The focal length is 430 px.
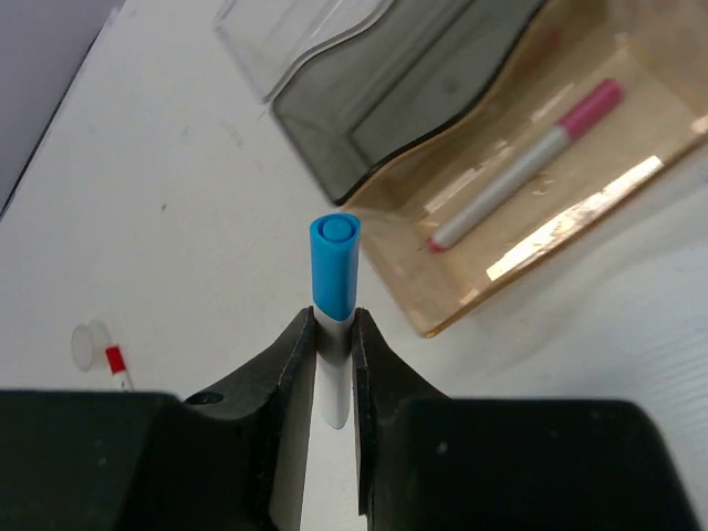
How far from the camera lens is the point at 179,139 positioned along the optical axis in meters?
0.40

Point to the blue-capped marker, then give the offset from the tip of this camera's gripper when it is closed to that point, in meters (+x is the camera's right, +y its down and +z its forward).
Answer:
[334,260], offset (0.001, -0.020, -0.037)

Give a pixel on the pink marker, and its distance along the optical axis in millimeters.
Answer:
(526, 166), 227 millimeters

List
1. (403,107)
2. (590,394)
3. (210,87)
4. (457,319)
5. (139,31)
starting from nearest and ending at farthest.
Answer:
(457,319), (590,394), (403,107), (210,87), (139,31)

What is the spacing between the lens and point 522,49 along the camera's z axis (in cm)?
18.6

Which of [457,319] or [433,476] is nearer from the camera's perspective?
[433,476]

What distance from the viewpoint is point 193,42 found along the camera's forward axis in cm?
38.8

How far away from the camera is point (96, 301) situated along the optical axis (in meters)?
0.48

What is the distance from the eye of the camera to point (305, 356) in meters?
0.11

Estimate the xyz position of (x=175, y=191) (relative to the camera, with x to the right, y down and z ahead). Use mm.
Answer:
(-167, -75, 403)

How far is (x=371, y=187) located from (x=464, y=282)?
0.268 ft

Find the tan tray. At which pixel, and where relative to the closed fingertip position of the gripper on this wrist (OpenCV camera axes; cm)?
(575,216), offset (12.1, -4.5, 7.3)

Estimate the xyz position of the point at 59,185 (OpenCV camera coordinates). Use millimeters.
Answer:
(-364, -107, 528)

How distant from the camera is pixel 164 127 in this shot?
411mm

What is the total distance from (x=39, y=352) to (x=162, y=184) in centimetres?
33.2

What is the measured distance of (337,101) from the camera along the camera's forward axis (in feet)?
0.94

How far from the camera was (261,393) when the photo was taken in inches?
3.11

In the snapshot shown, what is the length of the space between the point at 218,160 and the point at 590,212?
0.29 meters

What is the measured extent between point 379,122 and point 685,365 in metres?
0.21

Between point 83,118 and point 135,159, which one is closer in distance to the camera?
point 135,159
